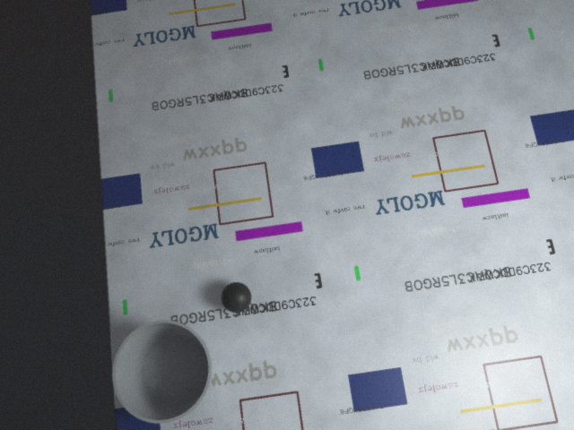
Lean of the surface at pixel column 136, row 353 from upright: 9 degrees
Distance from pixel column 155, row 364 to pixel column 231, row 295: 5.4 inches
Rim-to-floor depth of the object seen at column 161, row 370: 2.9 inches
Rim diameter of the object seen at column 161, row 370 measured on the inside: 4.3 inches
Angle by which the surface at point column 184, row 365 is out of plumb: 90 degrees
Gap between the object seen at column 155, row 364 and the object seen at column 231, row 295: 1.9 inches
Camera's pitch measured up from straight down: 15 degrees
